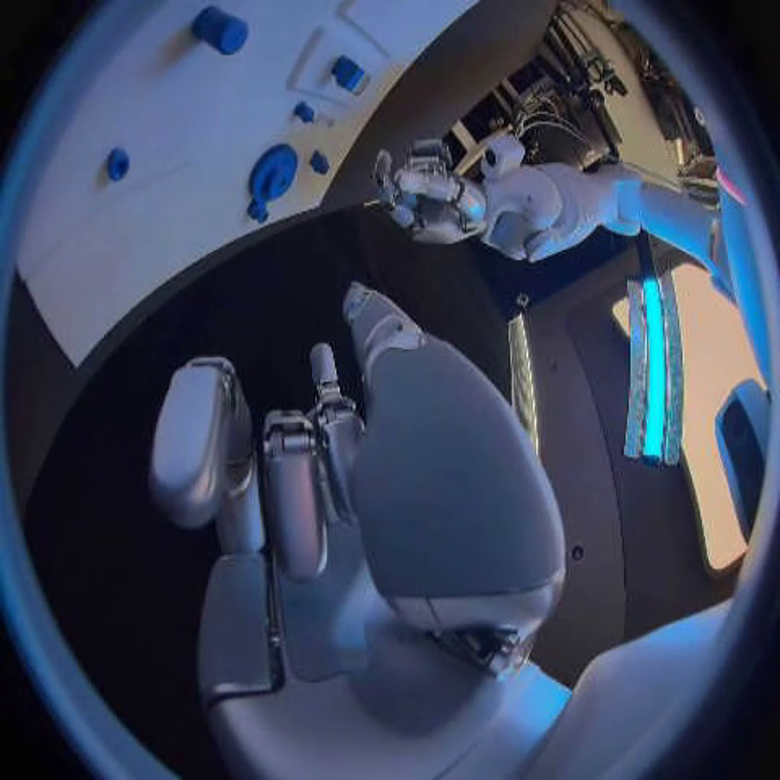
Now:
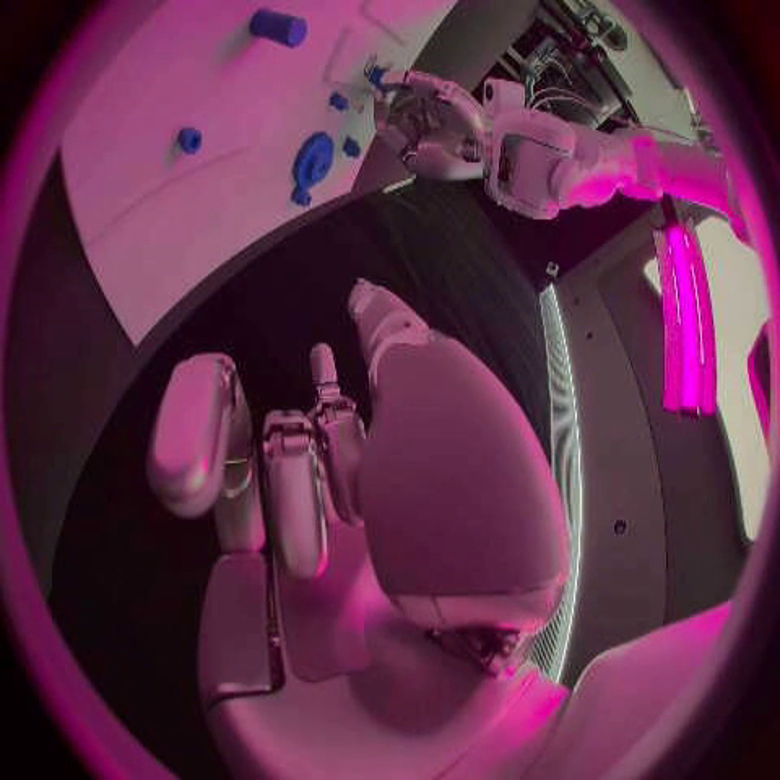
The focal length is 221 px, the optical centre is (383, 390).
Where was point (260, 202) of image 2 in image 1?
[210, 217]
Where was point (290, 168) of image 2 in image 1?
[245, 182]
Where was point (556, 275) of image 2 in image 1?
[526, 306]
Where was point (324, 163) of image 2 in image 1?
[285, 177]
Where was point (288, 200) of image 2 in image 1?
[243, 215]
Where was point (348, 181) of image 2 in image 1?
[315, 196]
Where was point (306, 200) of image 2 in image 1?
[263, 215]
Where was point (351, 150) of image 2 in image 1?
[319, 165]
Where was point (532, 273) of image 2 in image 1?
[502, 302]
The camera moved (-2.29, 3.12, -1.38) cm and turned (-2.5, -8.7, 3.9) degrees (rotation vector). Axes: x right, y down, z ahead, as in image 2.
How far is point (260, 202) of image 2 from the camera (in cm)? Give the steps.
In image 1: (210, 217)
Lens distortion: too large to triangulate
Depth by eye ~ 18.9 cm
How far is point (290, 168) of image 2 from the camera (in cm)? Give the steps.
In image 1: (245, 182)
Lens distortion: too large to triangulate
Depth by eye ~ 18.7 cm
